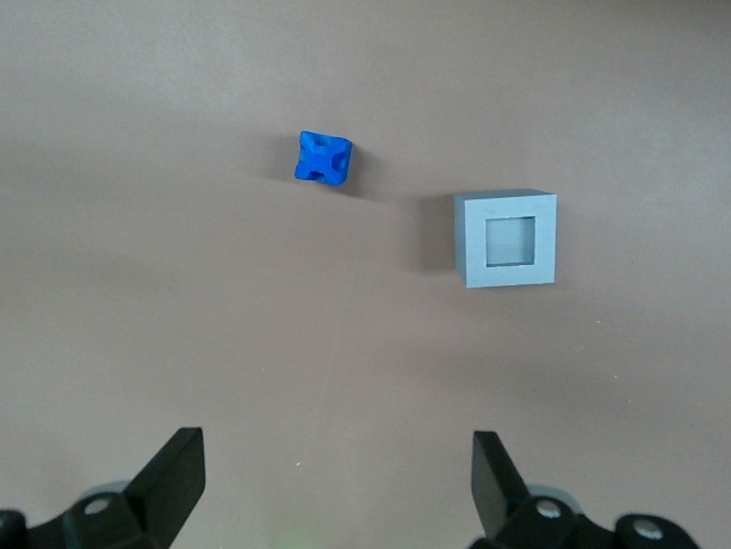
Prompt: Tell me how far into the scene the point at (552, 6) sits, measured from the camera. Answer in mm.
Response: 472 millimetres.

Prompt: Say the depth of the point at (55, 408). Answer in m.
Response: 0.607 metres.

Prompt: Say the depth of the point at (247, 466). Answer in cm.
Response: 62.2 centimetres.

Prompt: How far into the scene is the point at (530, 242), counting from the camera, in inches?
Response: 18.2 inches.

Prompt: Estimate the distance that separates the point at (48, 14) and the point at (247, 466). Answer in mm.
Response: 578 millimetres.

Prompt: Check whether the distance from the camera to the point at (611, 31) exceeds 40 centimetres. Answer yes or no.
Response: Yes.

